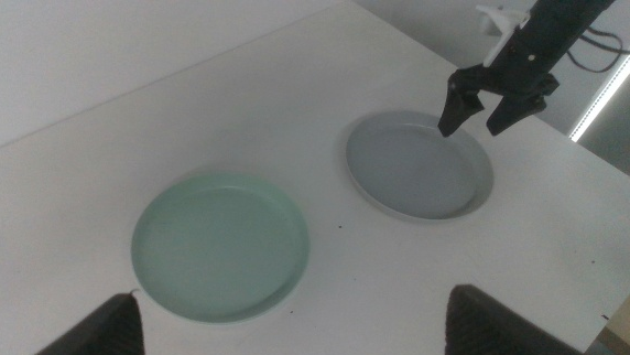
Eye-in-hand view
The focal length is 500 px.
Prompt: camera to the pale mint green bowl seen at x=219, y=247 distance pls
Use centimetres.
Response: 55.6

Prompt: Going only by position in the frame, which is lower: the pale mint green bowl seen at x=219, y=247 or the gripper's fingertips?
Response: the gripper's fingertips

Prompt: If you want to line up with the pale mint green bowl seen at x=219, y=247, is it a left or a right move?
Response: left

